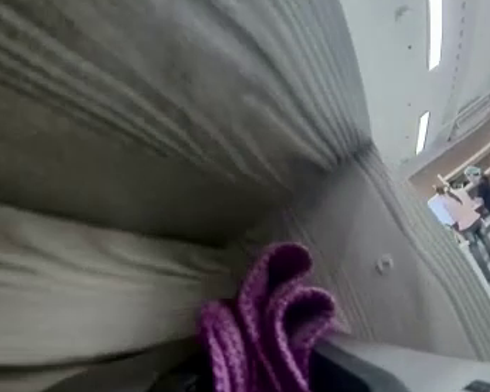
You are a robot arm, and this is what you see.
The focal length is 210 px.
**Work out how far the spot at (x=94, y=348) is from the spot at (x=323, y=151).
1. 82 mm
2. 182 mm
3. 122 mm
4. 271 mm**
3

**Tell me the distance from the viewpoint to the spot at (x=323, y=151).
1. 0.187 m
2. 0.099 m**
2

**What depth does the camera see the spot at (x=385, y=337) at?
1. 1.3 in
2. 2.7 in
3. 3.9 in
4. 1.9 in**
2

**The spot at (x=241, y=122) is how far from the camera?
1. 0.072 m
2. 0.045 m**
1

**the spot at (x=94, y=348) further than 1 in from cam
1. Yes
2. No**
1

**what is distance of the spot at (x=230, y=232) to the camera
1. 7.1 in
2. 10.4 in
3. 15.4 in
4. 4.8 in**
4

